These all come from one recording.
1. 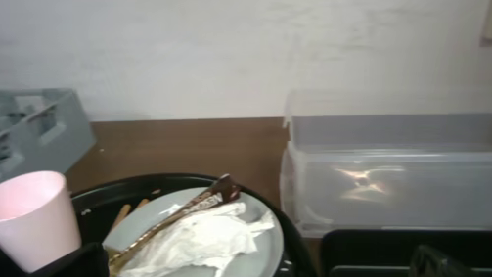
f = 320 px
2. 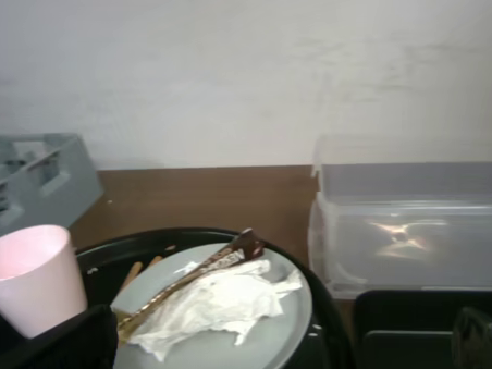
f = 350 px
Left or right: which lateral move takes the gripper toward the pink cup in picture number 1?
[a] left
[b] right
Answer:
[a]
